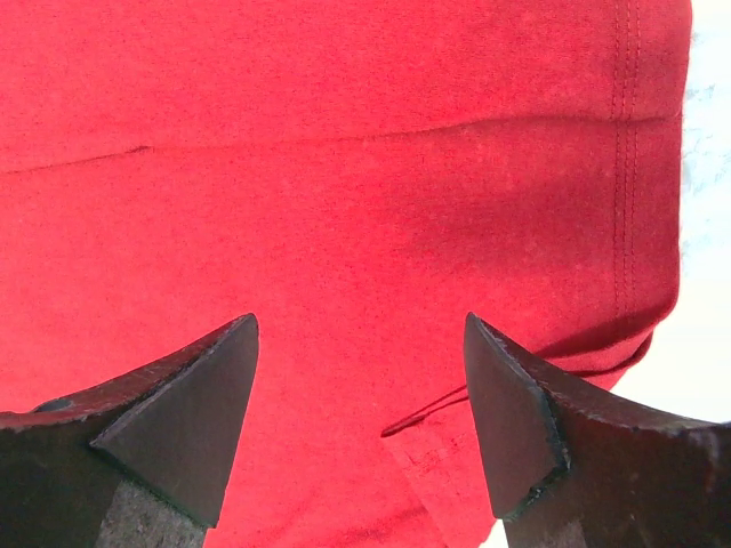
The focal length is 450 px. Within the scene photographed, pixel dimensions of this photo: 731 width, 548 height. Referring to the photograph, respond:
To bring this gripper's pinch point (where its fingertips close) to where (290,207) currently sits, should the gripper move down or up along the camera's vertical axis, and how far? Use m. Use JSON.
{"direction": "up", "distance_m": 0.047}

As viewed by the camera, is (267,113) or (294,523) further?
(294,523)

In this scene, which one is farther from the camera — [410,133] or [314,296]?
[314,296]

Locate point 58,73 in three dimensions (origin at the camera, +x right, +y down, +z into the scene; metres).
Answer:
(-0.137, -0.086, 0.192)

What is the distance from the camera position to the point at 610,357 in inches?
8.17

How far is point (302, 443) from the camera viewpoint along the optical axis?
0.795 feet

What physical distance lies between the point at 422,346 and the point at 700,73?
15.7cm

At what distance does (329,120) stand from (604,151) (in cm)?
11.2

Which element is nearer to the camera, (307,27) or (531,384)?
(531,384)

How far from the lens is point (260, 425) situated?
0.242 metres

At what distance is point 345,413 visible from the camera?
23.3cm

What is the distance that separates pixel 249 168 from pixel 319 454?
0.155 metres

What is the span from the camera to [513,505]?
0.094 m

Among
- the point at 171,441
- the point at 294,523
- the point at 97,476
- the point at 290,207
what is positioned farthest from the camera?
the point at 294,523

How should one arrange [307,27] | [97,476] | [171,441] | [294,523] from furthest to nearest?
[294,523] > [307,27] > [171,441] > [97,476]

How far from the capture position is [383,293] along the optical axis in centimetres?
20.9

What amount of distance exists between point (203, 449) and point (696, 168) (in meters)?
0.202

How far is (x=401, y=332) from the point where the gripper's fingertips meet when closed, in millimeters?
69

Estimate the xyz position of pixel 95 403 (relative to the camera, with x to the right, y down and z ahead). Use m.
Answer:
(-0.048, 0.023, 0.076)

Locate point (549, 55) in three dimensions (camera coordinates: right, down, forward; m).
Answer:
(0.067, -0.082, 0.169)

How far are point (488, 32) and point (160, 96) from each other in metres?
0.136

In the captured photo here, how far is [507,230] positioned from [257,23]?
0.132 meters

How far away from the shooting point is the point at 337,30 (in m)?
0.174

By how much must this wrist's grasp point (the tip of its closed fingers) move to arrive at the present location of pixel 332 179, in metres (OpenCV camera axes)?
(-0.013, -0.058, 0.045)

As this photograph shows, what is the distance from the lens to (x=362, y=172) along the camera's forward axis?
19.2 centimetres

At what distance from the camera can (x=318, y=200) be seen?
0.649 feet

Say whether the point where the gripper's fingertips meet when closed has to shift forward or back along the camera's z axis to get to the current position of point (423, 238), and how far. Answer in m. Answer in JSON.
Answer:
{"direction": "forward", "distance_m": 0.049}
